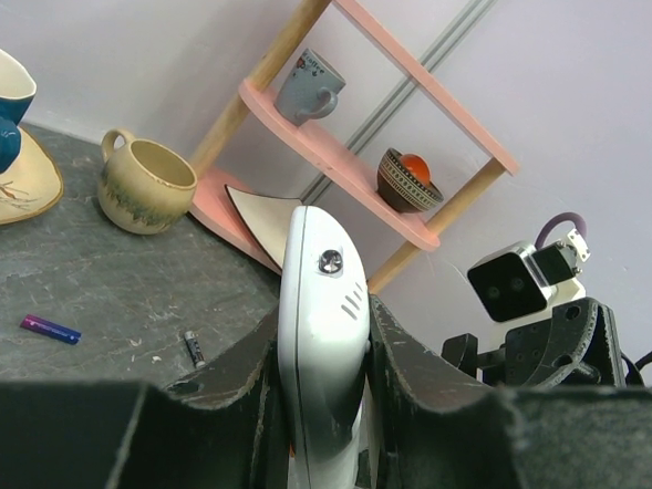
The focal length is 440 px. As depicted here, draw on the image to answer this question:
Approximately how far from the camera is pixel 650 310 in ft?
2.08

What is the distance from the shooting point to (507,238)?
758mm

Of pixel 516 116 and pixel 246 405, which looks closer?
pixel 246 405

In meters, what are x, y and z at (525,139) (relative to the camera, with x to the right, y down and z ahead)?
(0.352, -0.185, 0.758)

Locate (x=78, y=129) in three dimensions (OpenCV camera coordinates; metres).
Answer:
(-0.341, -0.158, 0.602)

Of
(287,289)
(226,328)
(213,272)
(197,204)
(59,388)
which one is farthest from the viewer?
(197,204)

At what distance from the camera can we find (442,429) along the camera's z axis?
0.04 metres

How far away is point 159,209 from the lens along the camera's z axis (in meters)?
0.49

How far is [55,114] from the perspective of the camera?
0.58m

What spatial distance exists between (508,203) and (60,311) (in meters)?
0.69

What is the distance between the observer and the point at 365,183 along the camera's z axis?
665 mm

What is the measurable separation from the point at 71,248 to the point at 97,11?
291 millimetres

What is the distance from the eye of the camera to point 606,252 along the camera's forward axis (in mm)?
673

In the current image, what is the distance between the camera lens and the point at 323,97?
22.66 inches

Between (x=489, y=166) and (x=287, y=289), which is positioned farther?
(x=489, y=166)

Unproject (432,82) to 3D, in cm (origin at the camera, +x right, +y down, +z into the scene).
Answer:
(13.3, -20.3, 54.1)

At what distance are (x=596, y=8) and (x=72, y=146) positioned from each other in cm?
83.4

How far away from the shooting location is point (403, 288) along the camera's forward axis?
85.2 cm

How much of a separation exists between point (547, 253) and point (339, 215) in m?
0.72

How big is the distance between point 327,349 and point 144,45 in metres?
0.61

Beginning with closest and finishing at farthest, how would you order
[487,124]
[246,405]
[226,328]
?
[246,405]
[226,328]
[487,124]

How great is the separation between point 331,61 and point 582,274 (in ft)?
1.83
